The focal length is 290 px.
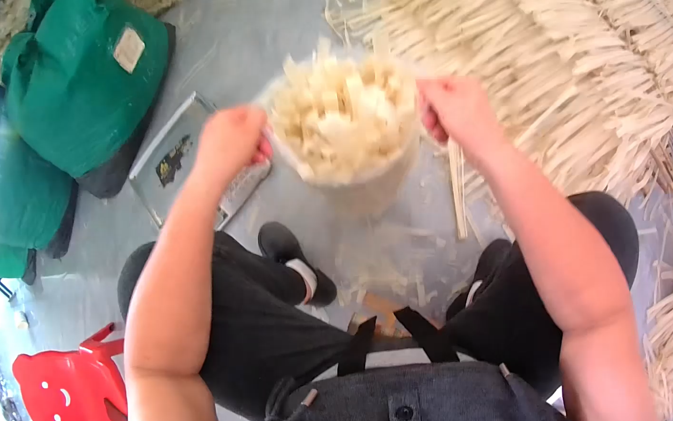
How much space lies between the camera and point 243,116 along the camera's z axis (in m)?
0.293

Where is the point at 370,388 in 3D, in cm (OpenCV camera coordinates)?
(2.4, 14.3, 20.5)

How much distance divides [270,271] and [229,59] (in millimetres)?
762

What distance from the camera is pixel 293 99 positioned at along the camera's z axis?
37.5cm

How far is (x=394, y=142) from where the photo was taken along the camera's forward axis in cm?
32.7

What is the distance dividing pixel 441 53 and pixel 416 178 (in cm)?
37.6

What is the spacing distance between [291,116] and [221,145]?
14.0 centimetres

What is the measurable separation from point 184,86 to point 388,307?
2.997ft

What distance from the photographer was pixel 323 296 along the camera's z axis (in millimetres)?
651

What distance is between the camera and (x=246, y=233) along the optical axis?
761 millimetres

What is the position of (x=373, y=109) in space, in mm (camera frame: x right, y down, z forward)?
(39, -113, 312)

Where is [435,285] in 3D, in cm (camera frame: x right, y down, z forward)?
(23.9, 18.1, 67.0)

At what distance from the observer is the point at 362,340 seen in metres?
0.365

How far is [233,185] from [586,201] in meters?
0.741

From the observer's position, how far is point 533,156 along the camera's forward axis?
63.9cm

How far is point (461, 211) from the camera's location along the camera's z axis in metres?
0.687

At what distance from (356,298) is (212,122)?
0.540 meters

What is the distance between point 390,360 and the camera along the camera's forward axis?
1.009ft
